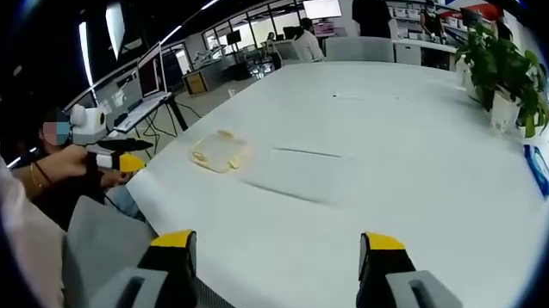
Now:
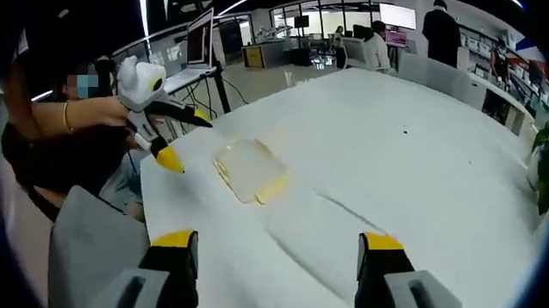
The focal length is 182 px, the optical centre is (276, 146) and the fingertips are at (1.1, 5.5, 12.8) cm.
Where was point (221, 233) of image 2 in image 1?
[211, 196]
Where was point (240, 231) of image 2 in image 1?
[224, 189]
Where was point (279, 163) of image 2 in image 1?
[241, 140]
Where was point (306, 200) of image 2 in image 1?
[268, 155]
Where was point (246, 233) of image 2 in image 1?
[230, 189]
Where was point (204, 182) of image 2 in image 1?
[187, 172]
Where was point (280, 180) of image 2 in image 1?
[245, 150]
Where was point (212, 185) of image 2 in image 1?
[193, 172]
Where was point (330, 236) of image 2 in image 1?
[293, 169]
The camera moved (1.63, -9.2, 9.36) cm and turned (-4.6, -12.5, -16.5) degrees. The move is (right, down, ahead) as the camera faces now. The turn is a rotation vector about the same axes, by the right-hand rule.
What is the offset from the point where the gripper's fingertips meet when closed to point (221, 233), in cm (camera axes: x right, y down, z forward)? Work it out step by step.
Match in image 1: (211, 196)
Lens distortion: too large to triangulate
Depth by eye ≈ 24.7 cm
Right of the camera ≈ -8.3 cm
Down from the camera ≈ 13.3 cm
Offset = (right, down, depth) - fingertips = (-8.3, 13.3, 24.7) - (1.1, 5.5, 12.8) = (-9.4, 7.8, 11.9) cm
Between the fingers? no
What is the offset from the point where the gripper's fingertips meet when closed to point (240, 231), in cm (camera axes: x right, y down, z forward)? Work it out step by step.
Match in image 1: (224, 189)
Lens distortion: too large to triangulate
Depth by eye ≈ 24.9 cm
Right of the camera ≈ -5.4 cm
Down from the camera ≈ 12.7 cm
Offset = (right, down, depth) - fingertips = (-5.4, 12.7, 24.9) - (1.1, 5.5, 12.8) = (-6.5, 7.2, 12.1) cm
Between the fingers? no
